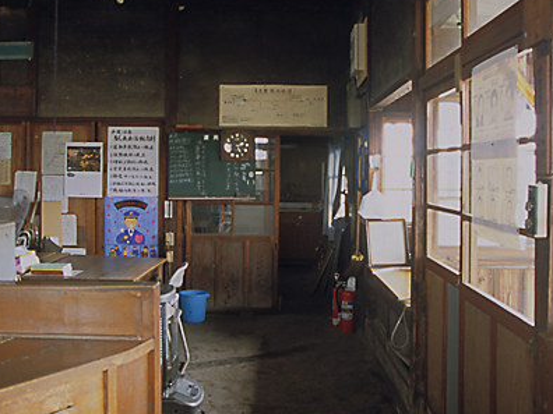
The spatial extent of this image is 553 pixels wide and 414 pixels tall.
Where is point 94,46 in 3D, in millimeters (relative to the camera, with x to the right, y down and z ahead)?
(-2244, -1978, 5382)

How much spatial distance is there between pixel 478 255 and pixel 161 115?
4177 mm

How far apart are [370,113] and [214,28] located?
91.2 inches

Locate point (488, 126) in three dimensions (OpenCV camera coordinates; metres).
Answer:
(0.96, -0.37, 2.10)

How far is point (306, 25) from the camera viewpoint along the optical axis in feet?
18.2

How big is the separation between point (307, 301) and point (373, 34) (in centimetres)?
358

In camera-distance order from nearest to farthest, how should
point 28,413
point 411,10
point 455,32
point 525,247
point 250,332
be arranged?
point 28,413 → point 525,247 → point 455,32 → point 411,10 → point 250,332

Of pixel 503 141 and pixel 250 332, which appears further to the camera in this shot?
pixel 250 332

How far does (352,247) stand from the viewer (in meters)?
5.42

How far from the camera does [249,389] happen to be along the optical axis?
3.75 m

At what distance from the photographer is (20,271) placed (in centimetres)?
332

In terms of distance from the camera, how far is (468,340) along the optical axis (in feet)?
7.97

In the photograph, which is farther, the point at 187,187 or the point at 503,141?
the point at 187,187

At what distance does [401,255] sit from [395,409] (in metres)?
1.63

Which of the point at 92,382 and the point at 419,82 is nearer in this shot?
the point at 92,382

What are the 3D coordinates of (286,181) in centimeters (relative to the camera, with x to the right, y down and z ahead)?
(19, -51, 895)

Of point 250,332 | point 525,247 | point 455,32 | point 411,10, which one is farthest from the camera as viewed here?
point 250,332

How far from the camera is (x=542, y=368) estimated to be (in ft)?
5.63

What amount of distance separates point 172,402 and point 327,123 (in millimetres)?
3690

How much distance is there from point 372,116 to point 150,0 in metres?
3.07

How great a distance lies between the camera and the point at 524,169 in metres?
1.94

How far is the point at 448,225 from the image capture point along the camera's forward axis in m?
2.96

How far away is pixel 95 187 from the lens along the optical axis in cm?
552
